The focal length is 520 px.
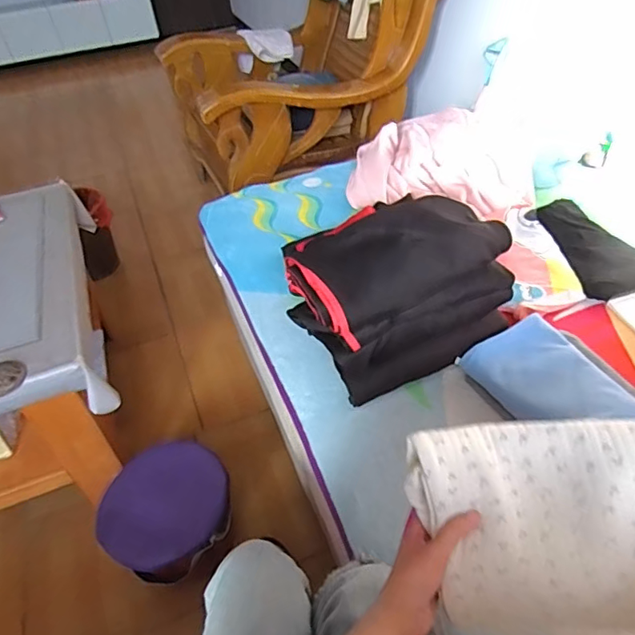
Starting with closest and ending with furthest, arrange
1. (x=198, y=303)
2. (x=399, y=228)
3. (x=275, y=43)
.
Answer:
(x=399, y=228)
(x=198, y=303)
(x=275, y=43)

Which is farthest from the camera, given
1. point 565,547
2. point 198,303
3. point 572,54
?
point 198,303

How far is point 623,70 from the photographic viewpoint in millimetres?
1198

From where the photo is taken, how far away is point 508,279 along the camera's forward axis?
751mm

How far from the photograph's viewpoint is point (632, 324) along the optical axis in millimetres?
862

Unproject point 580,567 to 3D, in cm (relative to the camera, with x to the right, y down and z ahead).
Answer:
(22.7, 21.5, 44.0)

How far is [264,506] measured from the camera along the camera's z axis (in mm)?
1163

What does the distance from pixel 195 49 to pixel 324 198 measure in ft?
3.76

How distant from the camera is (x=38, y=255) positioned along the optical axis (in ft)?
3.68

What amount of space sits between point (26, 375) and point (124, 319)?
0.87m

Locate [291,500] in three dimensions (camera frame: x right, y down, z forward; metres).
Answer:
(-0.056, 0.404, 1.141)

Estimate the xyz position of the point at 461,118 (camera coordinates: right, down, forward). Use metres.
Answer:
(0.318, -0.440, 1.150)

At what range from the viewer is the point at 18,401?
87.4cm

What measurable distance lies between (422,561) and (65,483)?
0.89m

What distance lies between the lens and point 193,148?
2.30 m

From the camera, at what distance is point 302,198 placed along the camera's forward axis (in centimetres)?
124.8

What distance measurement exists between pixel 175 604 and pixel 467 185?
1.00 m

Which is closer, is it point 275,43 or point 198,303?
point 198,303

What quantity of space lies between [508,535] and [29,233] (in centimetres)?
116.7

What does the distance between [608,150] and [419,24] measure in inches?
28.31

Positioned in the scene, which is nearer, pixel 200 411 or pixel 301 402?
pixel 301 402

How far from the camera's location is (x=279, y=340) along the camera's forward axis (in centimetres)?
93.6

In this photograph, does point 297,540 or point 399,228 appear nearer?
point 399,228
